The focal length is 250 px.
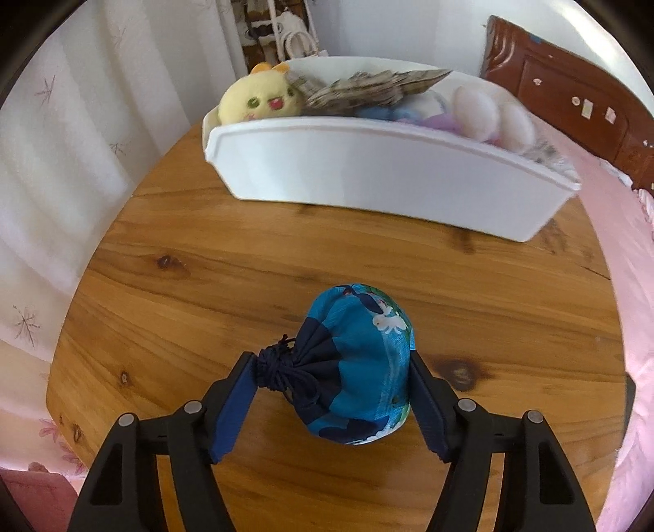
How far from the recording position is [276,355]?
0.352 feet

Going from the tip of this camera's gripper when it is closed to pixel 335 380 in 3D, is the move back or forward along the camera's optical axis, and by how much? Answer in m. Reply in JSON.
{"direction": "back", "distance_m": 0.033}

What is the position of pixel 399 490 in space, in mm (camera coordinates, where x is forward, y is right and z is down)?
(109, 42, 123)

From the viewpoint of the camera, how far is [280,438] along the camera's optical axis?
0.13 meters

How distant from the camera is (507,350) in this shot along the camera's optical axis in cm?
14.2

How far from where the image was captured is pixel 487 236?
7.34 inches

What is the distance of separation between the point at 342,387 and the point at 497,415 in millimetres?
61

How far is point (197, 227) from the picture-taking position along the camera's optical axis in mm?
214

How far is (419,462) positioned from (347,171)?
0.20 metres

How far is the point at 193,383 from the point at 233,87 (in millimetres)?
232

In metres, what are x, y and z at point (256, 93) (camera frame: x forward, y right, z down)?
(0.147, -0.057, -0.149)

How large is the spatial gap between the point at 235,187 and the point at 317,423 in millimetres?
197

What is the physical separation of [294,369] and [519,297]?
17.8 cm

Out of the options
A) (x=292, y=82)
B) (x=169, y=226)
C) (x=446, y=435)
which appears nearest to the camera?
(x=446, y=435)

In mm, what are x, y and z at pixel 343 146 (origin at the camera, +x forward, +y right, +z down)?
(143, 9, -90)

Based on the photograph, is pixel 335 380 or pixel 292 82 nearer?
pixel 335 380

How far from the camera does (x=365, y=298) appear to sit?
10.7 centimetres

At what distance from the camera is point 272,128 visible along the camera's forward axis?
0.14 m

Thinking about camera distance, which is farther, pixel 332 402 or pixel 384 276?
pixel 384 276

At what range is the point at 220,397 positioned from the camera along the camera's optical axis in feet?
0.25

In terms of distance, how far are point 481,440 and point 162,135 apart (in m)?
0.56

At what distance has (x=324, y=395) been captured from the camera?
0.310ft

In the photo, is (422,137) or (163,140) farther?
(163,140)

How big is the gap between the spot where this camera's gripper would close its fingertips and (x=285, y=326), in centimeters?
4.7

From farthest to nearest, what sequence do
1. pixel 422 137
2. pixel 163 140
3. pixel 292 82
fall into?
pixel 163 140 > pixel 292 82 > pixel 422 137

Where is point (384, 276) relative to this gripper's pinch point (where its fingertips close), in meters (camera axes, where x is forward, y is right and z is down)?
(0.047, 0.039, -0.043)

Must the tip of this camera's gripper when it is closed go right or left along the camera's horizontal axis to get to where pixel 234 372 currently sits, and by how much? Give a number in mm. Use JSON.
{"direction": "left", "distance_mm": 39}
